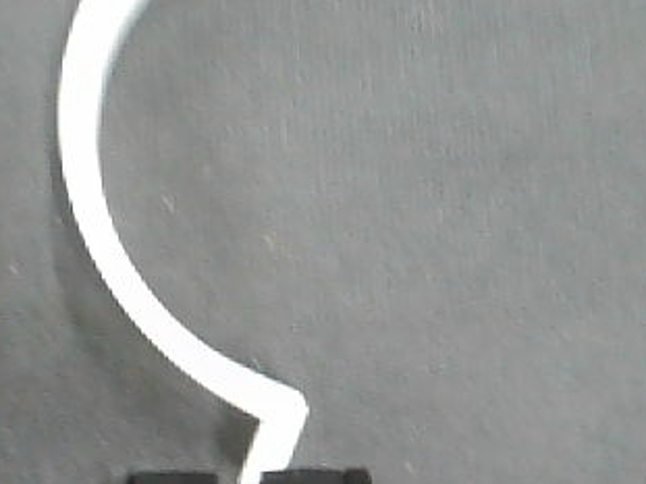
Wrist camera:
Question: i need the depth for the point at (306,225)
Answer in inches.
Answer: 10.6 inches.

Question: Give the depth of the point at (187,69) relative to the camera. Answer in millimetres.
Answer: 268 millimetres.

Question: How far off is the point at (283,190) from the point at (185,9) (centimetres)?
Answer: 5.5 centimetres.

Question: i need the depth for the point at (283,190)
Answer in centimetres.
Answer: 26.8 centimetres.

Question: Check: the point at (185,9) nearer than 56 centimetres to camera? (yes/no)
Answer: Yes.

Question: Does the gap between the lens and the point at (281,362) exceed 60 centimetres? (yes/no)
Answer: No.

